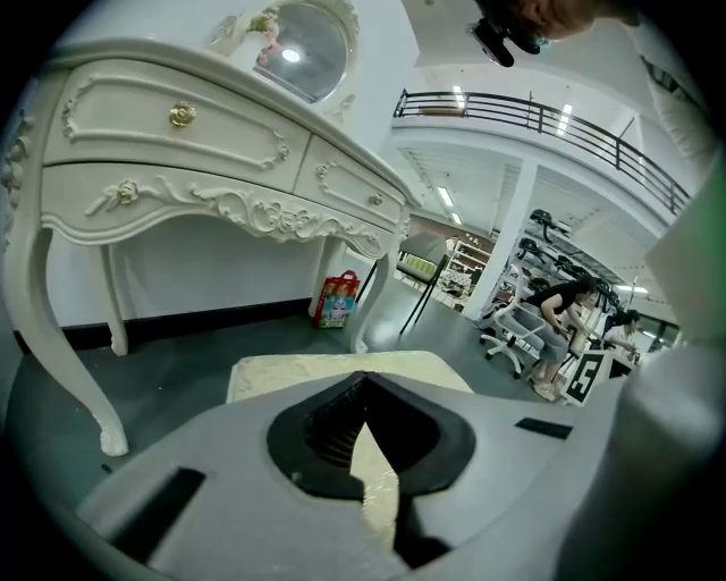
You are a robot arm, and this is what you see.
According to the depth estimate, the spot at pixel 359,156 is 30.8 centimetres from the camera.
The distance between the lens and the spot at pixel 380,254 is 54.2 centimetres.
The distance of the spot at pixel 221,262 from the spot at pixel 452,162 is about 391.2 centimetres.
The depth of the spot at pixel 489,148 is 167.0 centimetres.
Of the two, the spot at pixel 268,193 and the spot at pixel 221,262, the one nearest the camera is the spot at pixel 268,193.
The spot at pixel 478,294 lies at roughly 206.1 centimetres from the camera.
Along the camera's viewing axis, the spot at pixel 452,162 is 268.4 centimetres out.
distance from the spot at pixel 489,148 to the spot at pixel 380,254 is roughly 278.2 centimetres
